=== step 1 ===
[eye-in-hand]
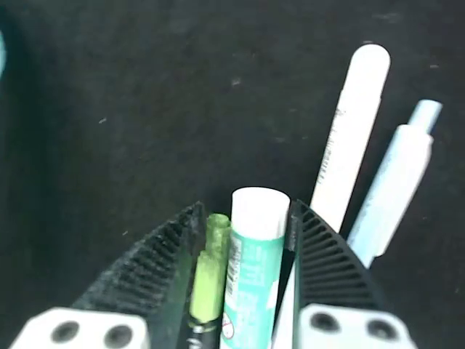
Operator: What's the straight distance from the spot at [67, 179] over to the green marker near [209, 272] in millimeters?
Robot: 66 mm
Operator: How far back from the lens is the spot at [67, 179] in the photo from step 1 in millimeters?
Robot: 128 mm
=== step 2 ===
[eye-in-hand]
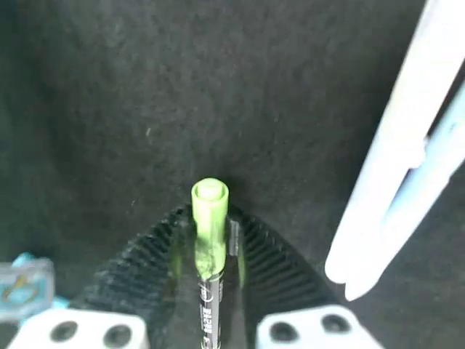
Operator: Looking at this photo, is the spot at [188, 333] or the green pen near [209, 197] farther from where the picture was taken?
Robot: The spot at [188, 333]
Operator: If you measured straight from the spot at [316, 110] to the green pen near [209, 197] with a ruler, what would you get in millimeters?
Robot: 45 mm
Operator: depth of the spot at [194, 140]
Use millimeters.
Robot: 115 mm
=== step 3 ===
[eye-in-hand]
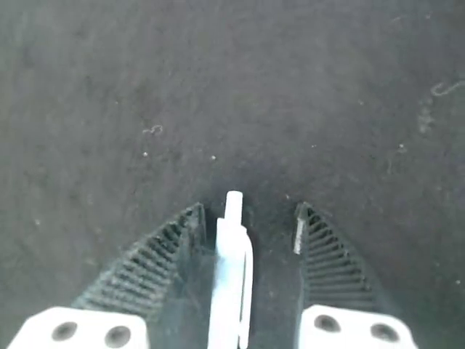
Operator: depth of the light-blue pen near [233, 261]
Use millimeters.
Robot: 120 mm
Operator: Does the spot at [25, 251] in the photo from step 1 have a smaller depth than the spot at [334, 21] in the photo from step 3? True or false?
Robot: False
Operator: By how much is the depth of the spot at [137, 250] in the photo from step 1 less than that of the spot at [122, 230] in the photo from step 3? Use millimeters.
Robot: 21 mm
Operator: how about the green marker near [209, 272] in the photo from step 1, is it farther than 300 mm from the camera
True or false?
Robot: False
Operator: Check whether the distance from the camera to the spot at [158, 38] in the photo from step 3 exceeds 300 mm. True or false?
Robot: False
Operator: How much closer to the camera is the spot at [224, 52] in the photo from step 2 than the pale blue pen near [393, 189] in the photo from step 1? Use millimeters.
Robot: 22 mm
